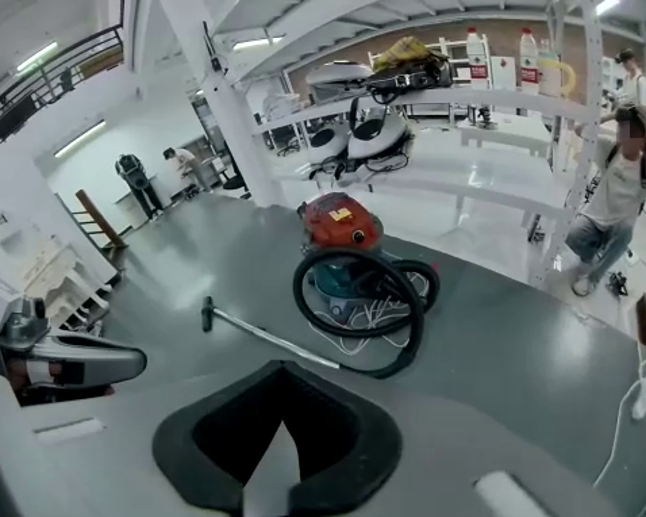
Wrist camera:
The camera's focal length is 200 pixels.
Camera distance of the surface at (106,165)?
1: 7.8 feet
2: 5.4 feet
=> 1
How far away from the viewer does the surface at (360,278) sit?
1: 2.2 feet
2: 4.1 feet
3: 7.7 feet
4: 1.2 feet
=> 1
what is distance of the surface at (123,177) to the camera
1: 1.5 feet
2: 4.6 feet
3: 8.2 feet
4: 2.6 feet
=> 3
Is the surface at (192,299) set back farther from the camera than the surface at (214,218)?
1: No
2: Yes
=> 1
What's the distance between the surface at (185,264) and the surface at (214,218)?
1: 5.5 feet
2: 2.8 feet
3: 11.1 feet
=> 2
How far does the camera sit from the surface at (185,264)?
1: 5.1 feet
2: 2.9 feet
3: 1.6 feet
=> 1
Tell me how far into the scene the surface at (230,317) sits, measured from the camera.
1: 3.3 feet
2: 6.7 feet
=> 1
